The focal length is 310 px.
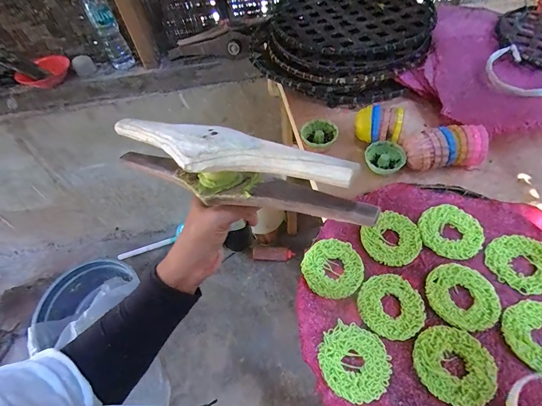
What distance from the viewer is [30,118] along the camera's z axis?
98.9 centimetres

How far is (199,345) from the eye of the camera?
4.066ft

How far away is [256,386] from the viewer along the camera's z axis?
115.5 cm

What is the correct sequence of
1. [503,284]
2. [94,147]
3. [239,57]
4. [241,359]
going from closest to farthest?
[503,284] < [239,57] < [94,147] < [241,359]

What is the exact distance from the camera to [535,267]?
38.4 centimetres

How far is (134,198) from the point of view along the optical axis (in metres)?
1.35

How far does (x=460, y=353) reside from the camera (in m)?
0.34

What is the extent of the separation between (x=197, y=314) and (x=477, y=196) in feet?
3.88

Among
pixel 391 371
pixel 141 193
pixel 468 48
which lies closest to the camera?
pixel 391 371

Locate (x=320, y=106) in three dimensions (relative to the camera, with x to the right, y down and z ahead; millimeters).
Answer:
(95, -186, 588)

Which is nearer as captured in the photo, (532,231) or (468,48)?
(532,231)

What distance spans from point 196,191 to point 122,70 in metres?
0.88

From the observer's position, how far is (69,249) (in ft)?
5.07

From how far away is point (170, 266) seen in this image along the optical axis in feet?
1.06

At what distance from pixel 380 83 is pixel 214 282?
1.12 metres

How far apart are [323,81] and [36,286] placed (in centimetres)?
158.4

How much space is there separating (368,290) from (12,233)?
1691 millimetres

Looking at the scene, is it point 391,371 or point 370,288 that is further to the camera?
point 370,288

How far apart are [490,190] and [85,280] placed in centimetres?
145.6

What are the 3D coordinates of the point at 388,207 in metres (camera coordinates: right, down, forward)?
(0.175, 0.006, 0.458)

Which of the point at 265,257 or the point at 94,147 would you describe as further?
the point at 265,257

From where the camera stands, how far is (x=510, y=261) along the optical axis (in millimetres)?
393

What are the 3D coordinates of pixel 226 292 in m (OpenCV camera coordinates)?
(-0.201, 0.401, 1.373)
